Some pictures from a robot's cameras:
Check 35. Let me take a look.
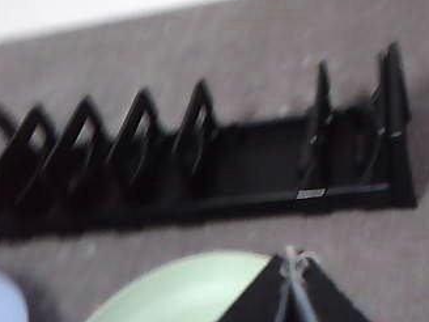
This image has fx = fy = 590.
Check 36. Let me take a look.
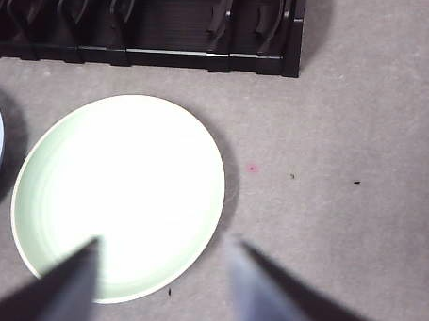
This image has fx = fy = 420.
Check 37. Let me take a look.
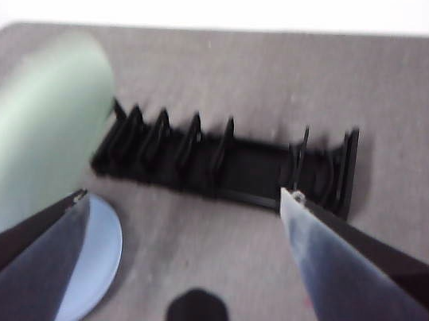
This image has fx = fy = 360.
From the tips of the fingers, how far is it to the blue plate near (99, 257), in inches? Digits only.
17.4

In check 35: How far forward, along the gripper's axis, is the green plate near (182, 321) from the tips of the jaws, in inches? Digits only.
9.7

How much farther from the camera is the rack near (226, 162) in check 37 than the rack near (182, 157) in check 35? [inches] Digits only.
3.5

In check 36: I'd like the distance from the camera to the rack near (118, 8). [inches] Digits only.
16.6

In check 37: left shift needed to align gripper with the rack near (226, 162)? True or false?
False

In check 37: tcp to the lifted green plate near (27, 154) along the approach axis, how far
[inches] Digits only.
6.6

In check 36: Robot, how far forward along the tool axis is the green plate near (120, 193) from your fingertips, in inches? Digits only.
10.1

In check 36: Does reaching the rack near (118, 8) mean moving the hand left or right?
left

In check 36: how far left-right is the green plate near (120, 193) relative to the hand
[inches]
left: 2.0

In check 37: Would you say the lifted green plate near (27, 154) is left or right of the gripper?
left

